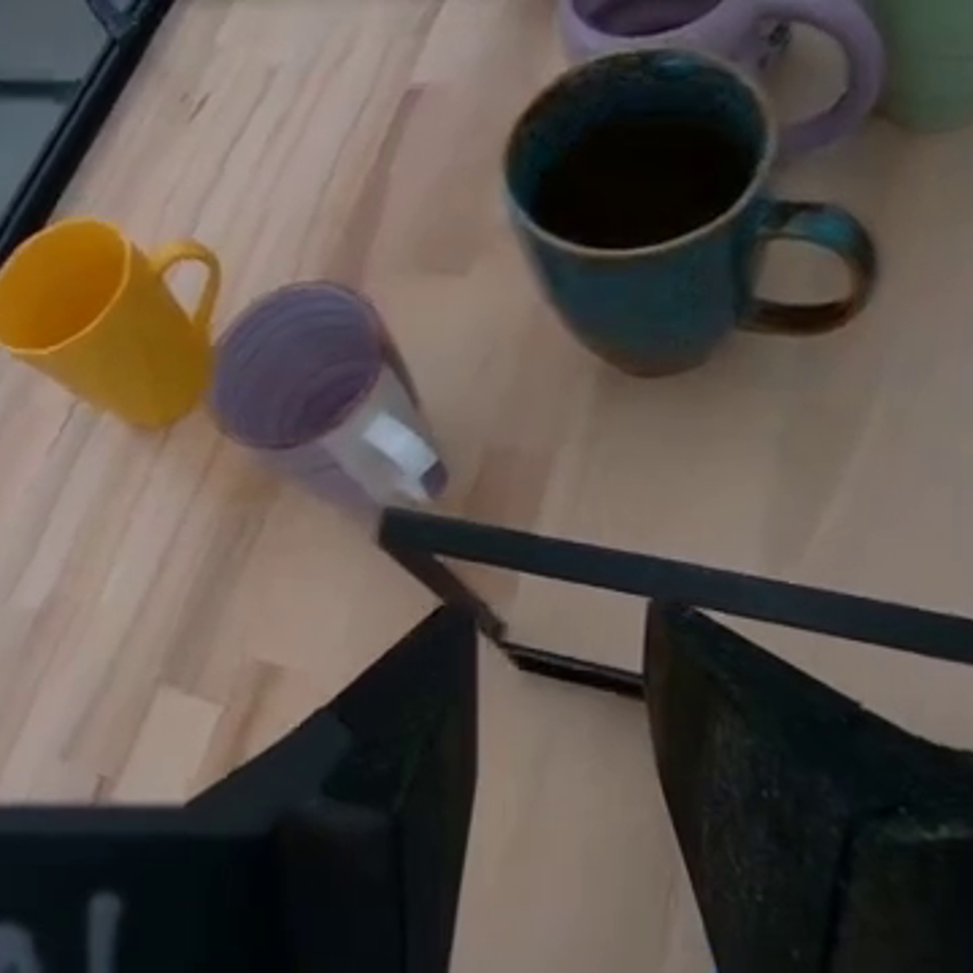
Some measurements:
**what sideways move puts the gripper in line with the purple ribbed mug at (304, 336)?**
left by 10.1 centimeters

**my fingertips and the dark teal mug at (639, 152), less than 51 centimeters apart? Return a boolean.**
true

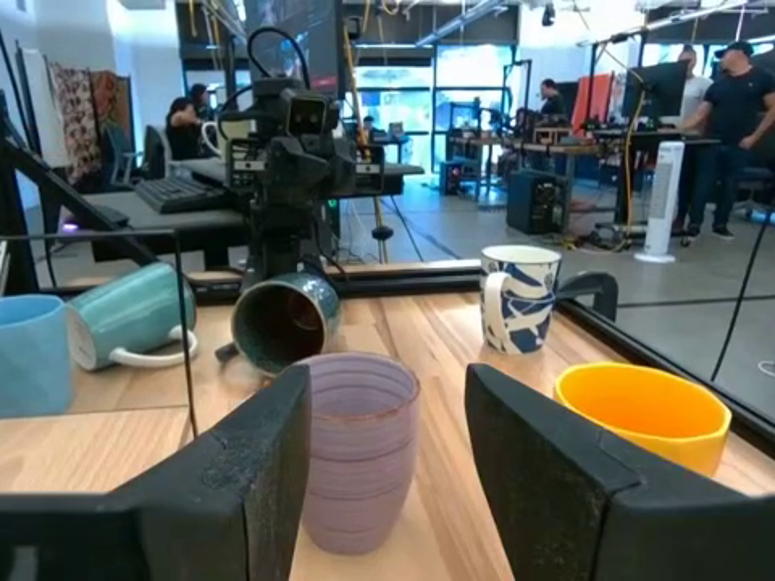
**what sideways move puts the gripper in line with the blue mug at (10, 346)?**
left by 28.9 centimeters

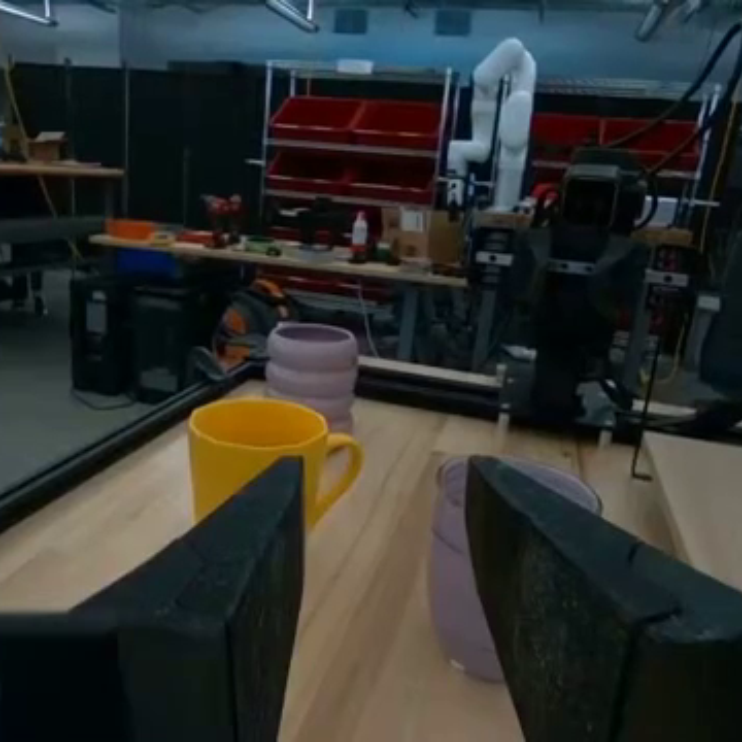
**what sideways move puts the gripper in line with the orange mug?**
left by 7.0 centimeters

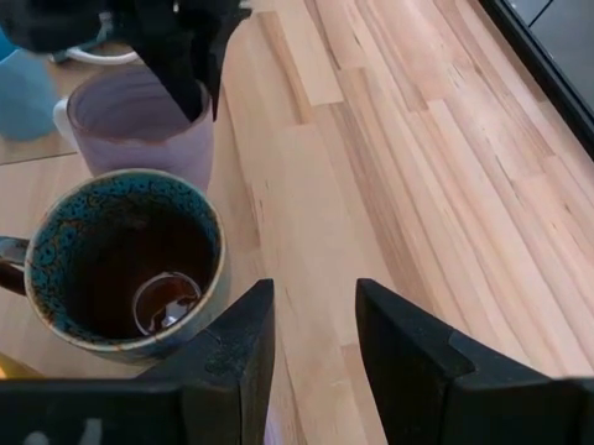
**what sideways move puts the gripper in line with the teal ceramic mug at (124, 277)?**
left by 11.8 centimeters

